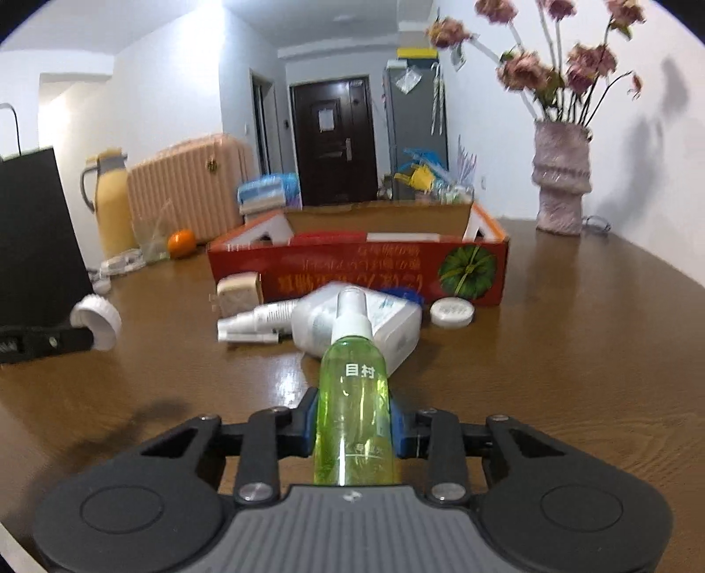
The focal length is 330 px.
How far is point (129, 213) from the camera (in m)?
0.668
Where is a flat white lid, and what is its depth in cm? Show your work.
Position in the image: (453, 311)
Edge pixels: (429, 312), (474, 312)
Size in pixels = 474 - 429 = 45 px
True size: about 4.2 cm
Distance from the camera = focal length * true size / size in pixels = 330 * 4.2 / 45 = 30.8 cm
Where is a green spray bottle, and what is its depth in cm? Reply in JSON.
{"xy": [355, 406], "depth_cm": 11.5}
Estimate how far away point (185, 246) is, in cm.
59.5
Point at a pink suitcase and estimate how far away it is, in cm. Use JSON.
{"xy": [189, 194], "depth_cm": 60.9}
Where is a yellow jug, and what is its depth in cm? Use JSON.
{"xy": [112, 203], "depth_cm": 62.7}
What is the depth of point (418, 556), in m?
0.039
